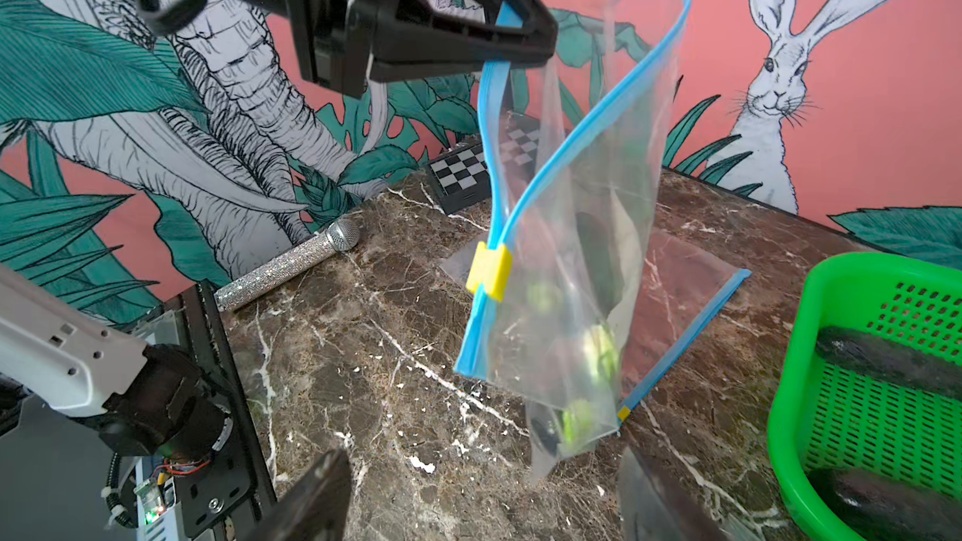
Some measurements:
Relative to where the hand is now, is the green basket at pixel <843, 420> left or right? right
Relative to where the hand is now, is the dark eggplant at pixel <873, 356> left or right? right
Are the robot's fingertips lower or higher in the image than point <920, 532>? higher
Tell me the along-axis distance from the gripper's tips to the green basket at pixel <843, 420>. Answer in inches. 7.2
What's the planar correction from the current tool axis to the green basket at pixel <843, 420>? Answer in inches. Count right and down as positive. 13.3, 7.6
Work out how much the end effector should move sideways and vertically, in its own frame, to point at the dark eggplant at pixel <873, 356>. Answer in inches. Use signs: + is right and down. 14.4, 5.7
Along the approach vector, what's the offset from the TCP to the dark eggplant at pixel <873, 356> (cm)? 20.8
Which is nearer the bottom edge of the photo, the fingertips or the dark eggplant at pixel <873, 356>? the fingertips
